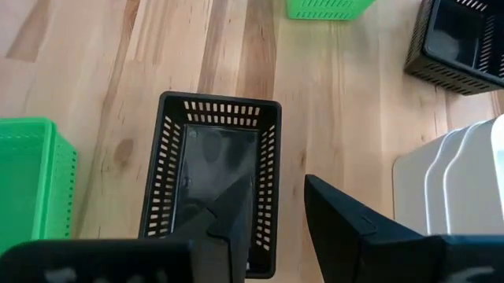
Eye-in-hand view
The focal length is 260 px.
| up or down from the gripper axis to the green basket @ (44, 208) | down |
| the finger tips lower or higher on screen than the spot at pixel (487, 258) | higher |
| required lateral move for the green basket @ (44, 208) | left |
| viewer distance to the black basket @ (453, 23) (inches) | 14.0 |
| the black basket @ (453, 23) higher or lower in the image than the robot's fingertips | higher |
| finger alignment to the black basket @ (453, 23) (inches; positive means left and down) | [-10.4, -3.4] |
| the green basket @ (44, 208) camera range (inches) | 7.8 |
